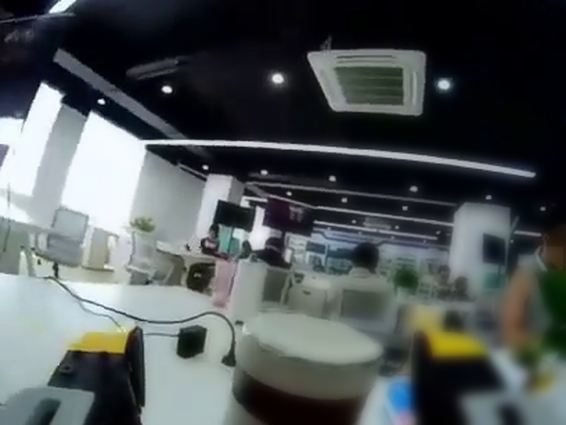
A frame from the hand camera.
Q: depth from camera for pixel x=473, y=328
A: 0.54 m
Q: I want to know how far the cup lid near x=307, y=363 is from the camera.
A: 0.09 m
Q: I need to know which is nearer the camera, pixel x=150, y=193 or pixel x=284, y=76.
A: pixel x=284, y=76
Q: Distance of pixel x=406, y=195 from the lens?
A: 5.45 m
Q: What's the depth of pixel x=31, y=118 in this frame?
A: 2.95 m
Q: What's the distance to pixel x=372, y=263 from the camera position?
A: 2.23 m
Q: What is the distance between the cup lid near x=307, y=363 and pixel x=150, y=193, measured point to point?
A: 5.88 m
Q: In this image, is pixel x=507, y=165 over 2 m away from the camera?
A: yes
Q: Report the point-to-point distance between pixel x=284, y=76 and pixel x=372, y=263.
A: 2.26 m
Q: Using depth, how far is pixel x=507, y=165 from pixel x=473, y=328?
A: 4.43 m
